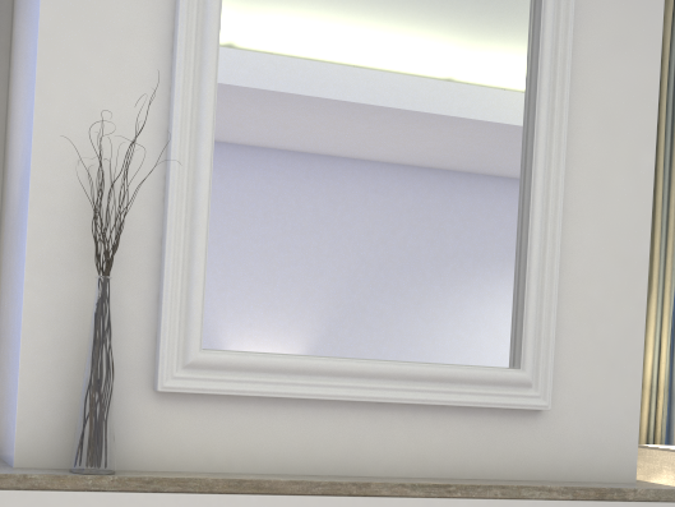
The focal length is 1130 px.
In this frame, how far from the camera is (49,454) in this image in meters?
1.96

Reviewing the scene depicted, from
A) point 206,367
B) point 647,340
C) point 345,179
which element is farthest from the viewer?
point 647,340

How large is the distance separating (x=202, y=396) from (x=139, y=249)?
30cm

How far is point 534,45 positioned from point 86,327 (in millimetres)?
1092

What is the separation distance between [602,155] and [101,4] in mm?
1099

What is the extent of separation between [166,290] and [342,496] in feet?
1.65

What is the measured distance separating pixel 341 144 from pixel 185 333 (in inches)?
19.1

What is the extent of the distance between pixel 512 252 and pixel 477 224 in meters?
0.10

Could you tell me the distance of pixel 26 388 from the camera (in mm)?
1949

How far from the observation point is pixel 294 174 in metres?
2.18

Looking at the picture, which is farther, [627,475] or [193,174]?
[627,475]

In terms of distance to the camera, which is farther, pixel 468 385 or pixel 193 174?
pixel 468 385

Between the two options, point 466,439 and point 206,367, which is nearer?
point 206,367

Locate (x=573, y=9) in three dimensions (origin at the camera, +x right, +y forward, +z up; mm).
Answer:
(479, 2442, 495)

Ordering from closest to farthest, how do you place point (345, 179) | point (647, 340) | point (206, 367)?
1. point (206, 367)
2. point (345, 179)
3. point (647, 340)

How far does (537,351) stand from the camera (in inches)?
92.9

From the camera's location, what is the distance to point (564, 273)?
243cm

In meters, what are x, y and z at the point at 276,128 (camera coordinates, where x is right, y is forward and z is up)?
(-0.12, 2.17, 0.24)

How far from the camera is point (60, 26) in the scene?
2.02 meters

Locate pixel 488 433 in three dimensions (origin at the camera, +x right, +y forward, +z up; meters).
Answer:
(0.31, 2.33, -0.37)

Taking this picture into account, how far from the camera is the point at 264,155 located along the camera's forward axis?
7.08 ft

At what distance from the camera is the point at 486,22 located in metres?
2.38

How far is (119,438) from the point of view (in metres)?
2.01
